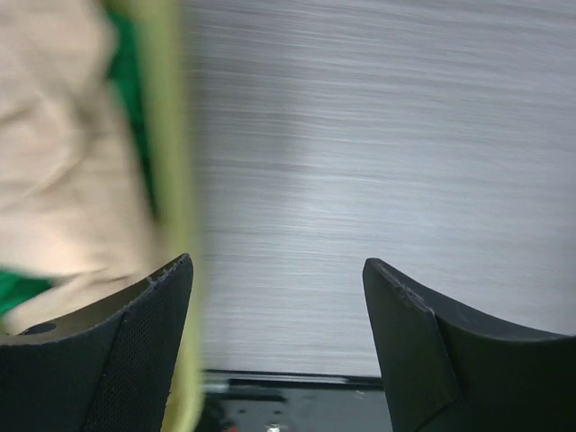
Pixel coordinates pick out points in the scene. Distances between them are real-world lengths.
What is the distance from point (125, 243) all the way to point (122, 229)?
0.010m

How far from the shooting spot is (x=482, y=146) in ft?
1.121

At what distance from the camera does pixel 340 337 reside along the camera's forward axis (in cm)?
38.8

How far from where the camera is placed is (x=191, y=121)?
12.63 inches

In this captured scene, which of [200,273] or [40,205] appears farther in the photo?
[200,273]

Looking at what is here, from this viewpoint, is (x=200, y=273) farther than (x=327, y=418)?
No

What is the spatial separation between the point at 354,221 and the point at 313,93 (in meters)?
0.129

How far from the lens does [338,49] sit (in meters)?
0.312

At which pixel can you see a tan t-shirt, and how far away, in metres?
(64, 134), 0.242 metres

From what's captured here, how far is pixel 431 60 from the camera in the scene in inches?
12.54

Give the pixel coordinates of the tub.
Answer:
(174,134)

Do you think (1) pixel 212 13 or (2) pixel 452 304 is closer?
(2) pixel 452 304

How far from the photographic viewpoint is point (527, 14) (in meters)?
0.313

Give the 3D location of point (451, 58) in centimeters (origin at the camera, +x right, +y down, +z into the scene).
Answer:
(14.8, -14.6, 31.9)

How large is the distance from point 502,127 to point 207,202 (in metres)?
0.294

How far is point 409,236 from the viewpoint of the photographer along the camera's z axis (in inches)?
14.25

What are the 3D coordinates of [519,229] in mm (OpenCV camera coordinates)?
(242, 13, 367)

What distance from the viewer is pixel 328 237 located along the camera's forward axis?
0.357 meters

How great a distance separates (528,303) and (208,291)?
353 mm
